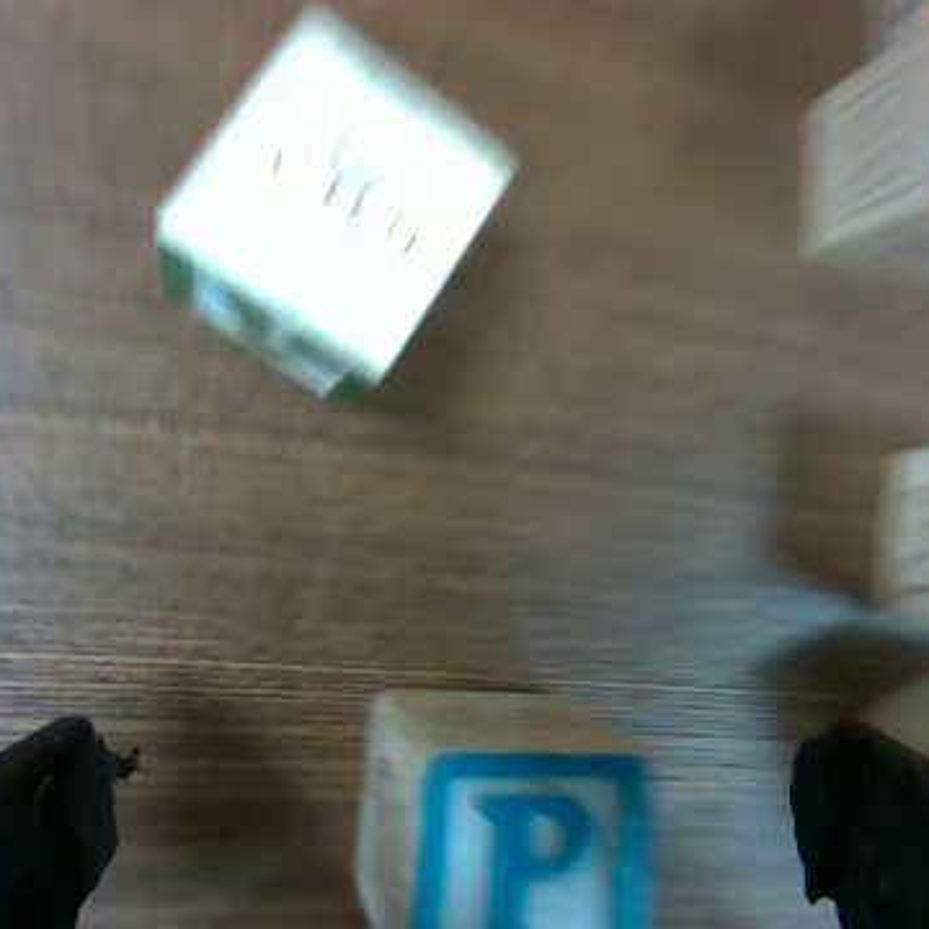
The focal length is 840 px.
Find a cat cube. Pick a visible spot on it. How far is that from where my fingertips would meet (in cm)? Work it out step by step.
Where the fingertips would meet: pixel (460, 762), depth: about 9.5 cm
Cat cube: pixel (339, 192), depth: about 9.3 cm
Ahead = object depth - fingertip depth = 9.3 - 9.5 = -0.2 cm
Right of the fingertips: about -1.4 cm
Down from the fingertips: about -6.4 cm
Distance = sqrt(ahead^2 + right^2 + down^2) = sqrt((-0.2)^2 + (-1.4)^2 + (-6.4)^2) = 6.6 cm
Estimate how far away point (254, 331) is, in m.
0.106
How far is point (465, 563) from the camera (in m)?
0.127
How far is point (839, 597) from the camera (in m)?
0.148
